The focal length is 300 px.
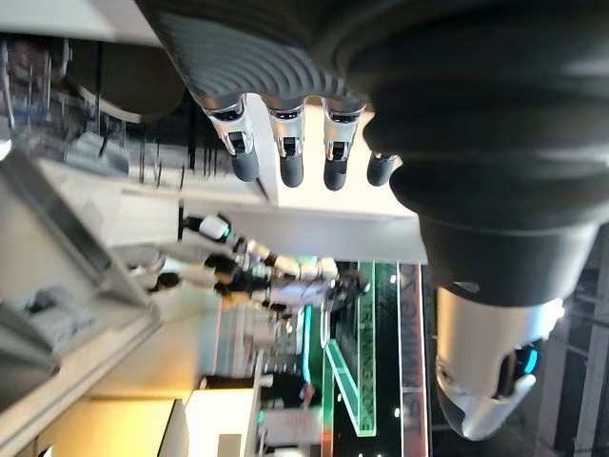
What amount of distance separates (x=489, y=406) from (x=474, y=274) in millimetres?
81

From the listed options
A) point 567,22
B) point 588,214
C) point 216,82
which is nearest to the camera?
point 567,22

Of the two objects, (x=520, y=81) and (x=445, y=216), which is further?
(x=445, y=216)

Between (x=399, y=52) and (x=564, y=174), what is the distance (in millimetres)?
44

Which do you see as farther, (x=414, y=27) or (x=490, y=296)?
(x=490, y=296)

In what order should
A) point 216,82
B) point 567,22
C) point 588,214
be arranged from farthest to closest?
point 216,82
point 588,214
point 567,22

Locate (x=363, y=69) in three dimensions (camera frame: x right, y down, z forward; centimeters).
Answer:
(1.2, -4.0, 6.9)

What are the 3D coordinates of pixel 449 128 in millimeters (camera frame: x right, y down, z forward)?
(31, -26, 66)

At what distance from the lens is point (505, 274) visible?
8.7cm

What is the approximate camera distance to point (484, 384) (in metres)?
0.125

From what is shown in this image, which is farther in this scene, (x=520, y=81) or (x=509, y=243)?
(x=509, y=243)

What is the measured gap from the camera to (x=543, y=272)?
0.084 meters

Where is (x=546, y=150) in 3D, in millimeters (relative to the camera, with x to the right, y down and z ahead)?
(48, -19, 61)

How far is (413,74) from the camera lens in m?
0.063

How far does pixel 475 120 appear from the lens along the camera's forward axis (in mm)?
63

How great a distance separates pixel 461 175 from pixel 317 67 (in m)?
0.050

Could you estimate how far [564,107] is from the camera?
5.5 cm

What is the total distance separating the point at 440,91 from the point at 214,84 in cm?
7.6

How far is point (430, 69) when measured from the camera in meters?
0.060

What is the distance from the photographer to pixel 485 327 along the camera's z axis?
105 millimetres

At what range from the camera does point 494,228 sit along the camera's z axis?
0.077 meters

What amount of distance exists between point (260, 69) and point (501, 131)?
6.9 cm

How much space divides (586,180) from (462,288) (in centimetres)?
4.5
